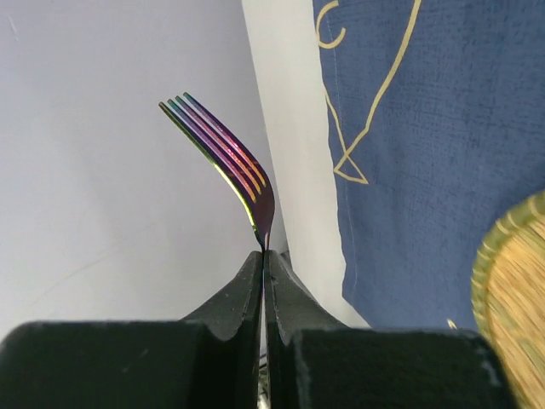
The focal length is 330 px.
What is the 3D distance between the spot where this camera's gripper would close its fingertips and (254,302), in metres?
0.063

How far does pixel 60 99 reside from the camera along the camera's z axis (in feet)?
1.380

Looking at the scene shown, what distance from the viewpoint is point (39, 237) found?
0.492 metres

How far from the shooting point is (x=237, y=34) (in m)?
0.466

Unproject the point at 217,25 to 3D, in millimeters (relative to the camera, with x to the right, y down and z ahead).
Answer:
(-75, -249, 452)

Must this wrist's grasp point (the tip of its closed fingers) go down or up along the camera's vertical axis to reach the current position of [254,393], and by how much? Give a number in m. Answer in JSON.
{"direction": "down", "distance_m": 0.017}

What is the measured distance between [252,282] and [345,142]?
213 mm

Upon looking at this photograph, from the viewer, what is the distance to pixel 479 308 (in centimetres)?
18.8

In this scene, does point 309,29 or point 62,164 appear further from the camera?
point 62,164

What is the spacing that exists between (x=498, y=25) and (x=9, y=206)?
563 millimetres

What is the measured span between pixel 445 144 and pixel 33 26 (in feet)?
1.477

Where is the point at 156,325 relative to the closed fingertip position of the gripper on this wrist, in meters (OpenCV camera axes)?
(-0.008, -0.008, -0.116)

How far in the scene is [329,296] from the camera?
48.9cm

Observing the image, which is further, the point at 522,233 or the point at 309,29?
the point at 309,29

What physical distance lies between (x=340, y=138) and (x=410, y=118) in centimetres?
8.9

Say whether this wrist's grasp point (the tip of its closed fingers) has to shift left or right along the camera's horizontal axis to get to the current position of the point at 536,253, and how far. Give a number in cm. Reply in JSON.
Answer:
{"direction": "right", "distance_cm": 12.5}

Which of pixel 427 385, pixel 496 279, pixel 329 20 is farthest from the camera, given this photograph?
pixel 329 20

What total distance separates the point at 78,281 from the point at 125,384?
2.030ft

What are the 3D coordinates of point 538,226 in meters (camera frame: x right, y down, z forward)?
(0.116, 0.008, 0.144)

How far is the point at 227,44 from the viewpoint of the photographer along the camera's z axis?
18.41 inches

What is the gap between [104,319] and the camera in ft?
2.002

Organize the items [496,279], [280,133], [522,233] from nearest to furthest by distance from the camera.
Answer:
[522,233]
[496,279]
[280,133]

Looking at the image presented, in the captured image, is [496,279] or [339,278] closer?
[496,279]

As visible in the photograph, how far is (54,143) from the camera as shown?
17.40 inches

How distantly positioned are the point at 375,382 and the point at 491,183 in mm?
180

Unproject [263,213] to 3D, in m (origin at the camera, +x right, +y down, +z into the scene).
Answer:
(-0.004, 0.002, 0.138)

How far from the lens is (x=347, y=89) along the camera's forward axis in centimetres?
25.7
